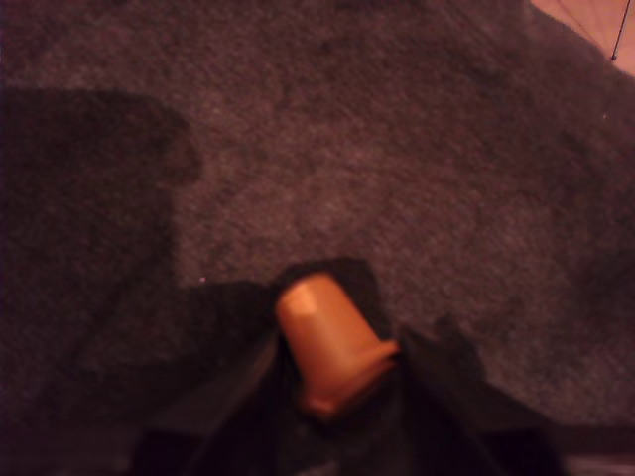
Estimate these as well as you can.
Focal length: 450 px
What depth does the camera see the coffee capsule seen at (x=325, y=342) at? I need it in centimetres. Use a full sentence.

The camera sees the coffee capsule seen at (x=325, y=342) at a depth of 11.5 centimeters.

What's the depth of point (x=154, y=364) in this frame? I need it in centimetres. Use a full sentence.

Point (x=154, y=364) lies at roughly 11.9 centimeters from the camera.

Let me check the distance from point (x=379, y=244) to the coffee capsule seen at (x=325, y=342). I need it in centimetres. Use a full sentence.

The vector from point (x=379, y=244) to the coffee capsule seen at (x=325, y=342) has a length of 4.5 centimeters.

